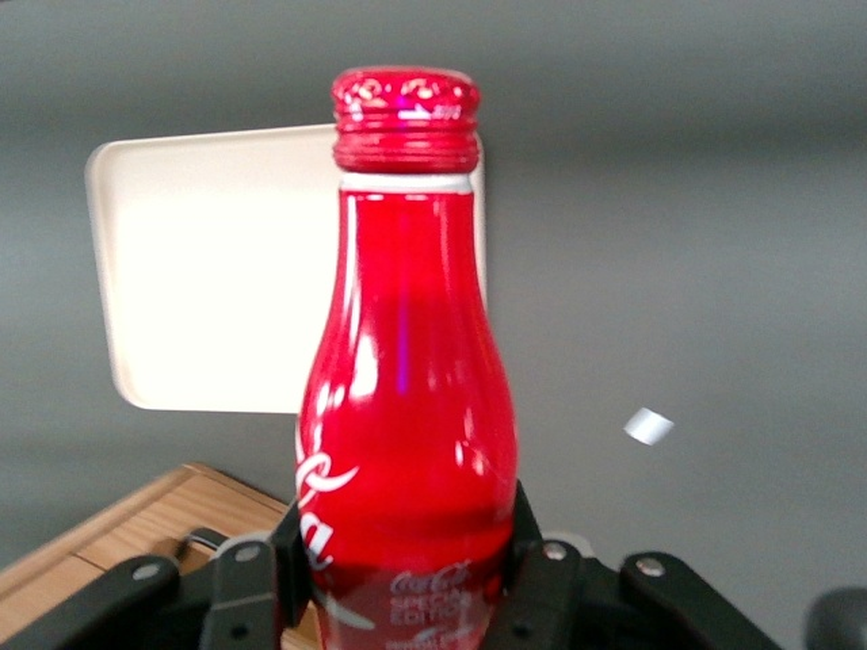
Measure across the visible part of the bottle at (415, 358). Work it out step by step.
True size ~ 4.1 cm
Edges: (316, 358), (499, 358)
Apparent size = 499 - 316 = 183 px
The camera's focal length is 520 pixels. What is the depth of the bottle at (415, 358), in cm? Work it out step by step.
Distance = focal length * true size / apparent size = 520 * 4.1 / 183 = 11.7 cm
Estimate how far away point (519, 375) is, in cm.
47.2
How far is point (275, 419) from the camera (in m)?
0.516
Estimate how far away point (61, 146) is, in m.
0.513
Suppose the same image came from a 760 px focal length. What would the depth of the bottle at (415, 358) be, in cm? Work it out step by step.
Distance = focal length * true size / apparent size = 760 * 4.1 / 183 = 17.0 cm
